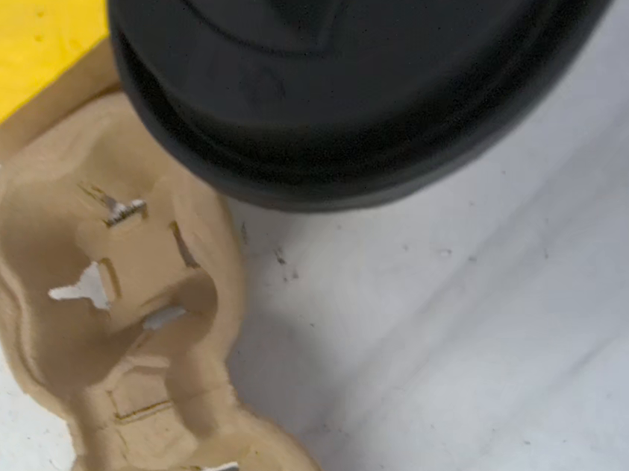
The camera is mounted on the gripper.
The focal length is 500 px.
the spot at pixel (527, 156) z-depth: 19.4 centimetres.
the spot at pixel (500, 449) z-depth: 18.6 centimetres.
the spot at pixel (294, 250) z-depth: 20.4 centimetres.
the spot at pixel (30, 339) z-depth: 17.5 centimetres.
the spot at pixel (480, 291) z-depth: 19.2 centimetres.
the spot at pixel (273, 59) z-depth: 8.3 centimetres.
